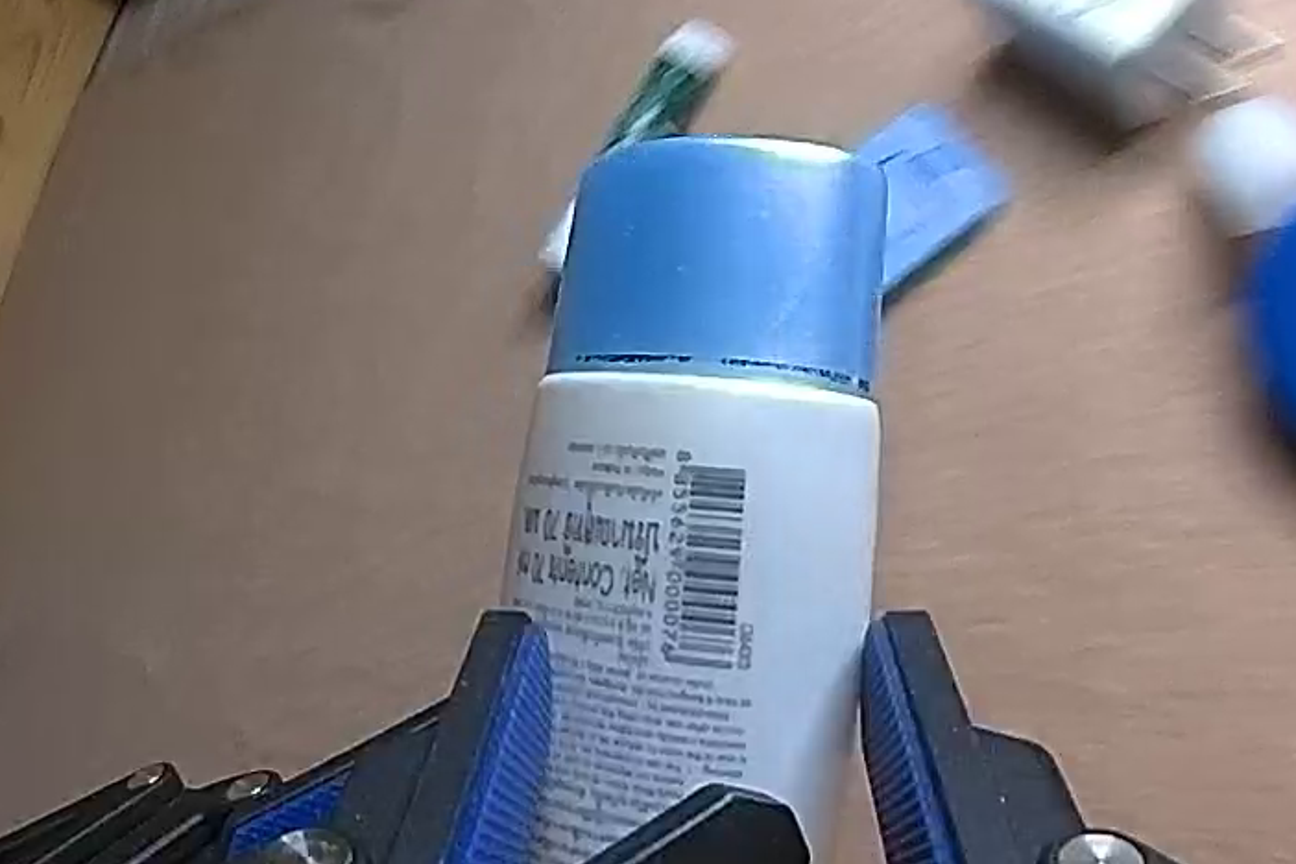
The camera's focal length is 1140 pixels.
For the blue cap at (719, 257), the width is 0.040 m.
